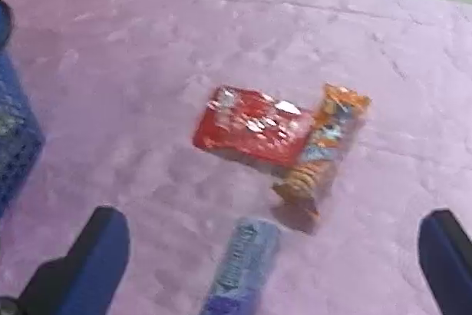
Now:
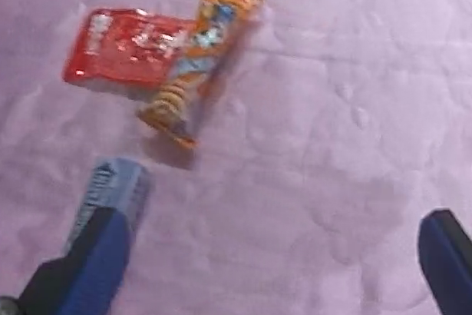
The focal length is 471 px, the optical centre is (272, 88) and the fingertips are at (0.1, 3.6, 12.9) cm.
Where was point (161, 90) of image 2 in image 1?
[294, 170]
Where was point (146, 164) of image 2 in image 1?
[279, 227]
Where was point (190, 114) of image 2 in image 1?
[317, 192]
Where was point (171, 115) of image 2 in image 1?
[303, 192]
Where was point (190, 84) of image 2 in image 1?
[320, 168]
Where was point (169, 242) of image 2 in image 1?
[294, 290]
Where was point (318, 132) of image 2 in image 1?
[408, 213]
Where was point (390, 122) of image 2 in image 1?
[460, 211]
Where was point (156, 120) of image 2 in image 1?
[289, 194]
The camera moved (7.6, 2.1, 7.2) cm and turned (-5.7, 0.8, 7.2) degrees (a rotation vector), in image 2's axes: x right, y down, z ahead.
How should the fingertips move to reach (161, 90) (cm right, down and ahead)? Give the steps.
Match in image 1: (294, 170)
Lens distortion: small
Corrected for the turn = (294, 170) rotated by (5.7, -0.8, -7.2) degrees = (294, 120)
Shift in x = 294 - 161 = 133 px
Pixels from centre = 294 - 272 = 22 px
Depth = (focal length * move right - pixels from centre * move ahead) / shift = (471 * 7.6 - 22 * 7.2) / 133 = (3579.6 - 158.4) / 133 = 3421.2 / 133 = 25.7 cm
Right of the camera = (x - centre x) * depth / focal length = (161 - 272) * 25.7 / 471 = -6.1 cm
Down from the camera = (y - centre y) * depth / focal length = (90 - 88) * 25.7 / 471 = 0.1 cm
Offset = (right, down, depth) - fingertips = (-6.1, 0.1, 25.7) - (0.1, 3.6, 12.9) = (-6.2, -3.5, 12.8) cm
Between the fingers? no
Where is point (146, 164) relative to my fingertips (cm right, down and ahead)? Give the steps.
Match in image 1: (279, 227)
Lens distortion: small
Corrected for the turn = (279, 227) rotated by (5.7, -0.8, -7.2) degrees = (286, 176)
Shift in x = 286 - 146 = 140 px
Pixels from centre = 286 - 272 = 14 px
Depth = (focal length * move right - pixels from centre * move ahead) / shift = (471 * 7.6 - 14 * 7.2) / 140 = (3579.6 - 100.8) / 140 = 3478.8 / 140 = 24.8 cm
Right of the camera ≈ -6.8 cm
Down from the camera ≈ 4.1 cm
Offset = (right, down, depth) - fingertips = (-6.8, 4.1, 24.8) - (0.1, 3.6, 12.9) = (-6.9, 0.5, 11.9) cm
Between the fingers? no
